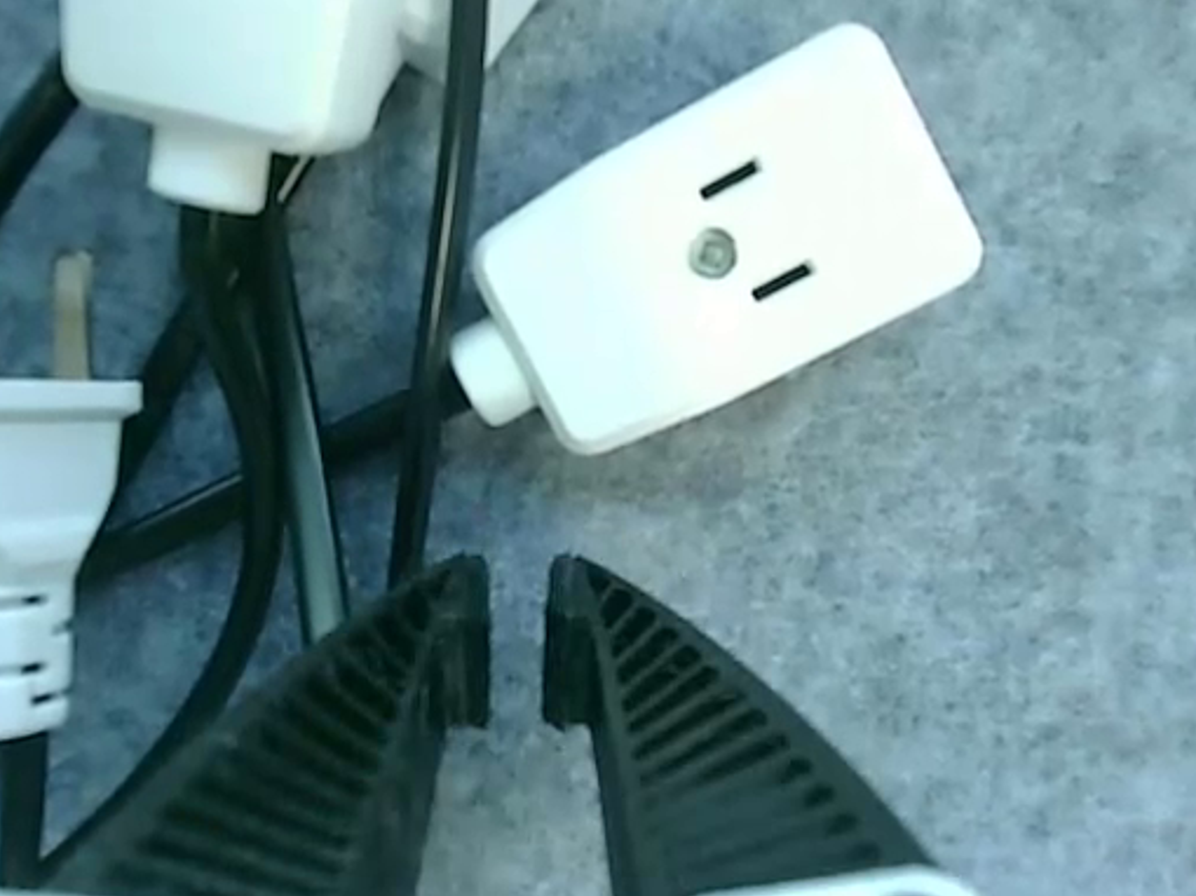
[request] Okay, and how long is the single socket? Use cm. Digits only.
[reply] 5.7
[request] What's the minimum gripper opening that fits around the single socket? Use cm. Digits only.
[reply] 3.0
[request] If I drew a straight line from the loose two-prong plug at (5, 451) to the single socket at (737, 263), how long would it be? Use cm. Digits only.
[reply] 7.7
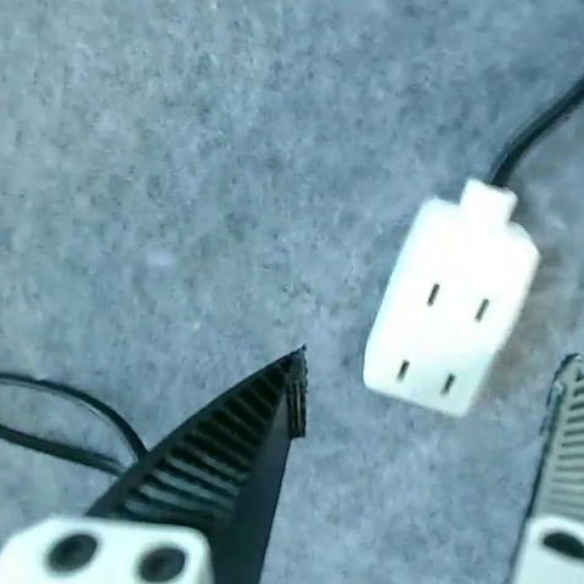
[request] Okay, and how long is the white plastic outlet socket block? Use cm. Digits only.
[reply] 5.5
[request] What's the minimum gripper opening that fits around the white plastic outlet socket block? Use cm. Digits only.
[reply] 3.1
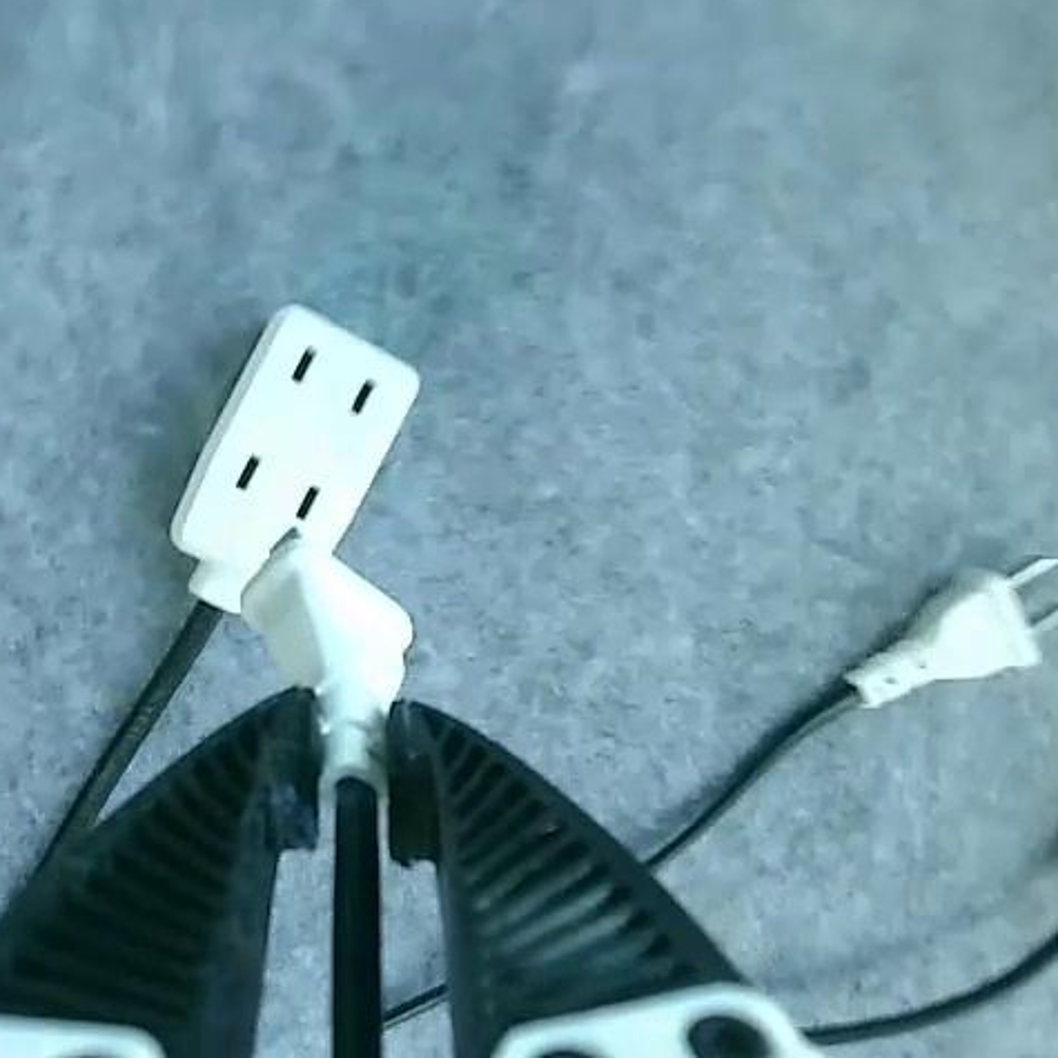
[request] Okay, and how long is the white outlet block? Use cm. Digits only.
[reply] 5.5
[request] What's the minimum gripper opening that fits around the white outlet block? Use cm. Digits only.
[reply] 2.9
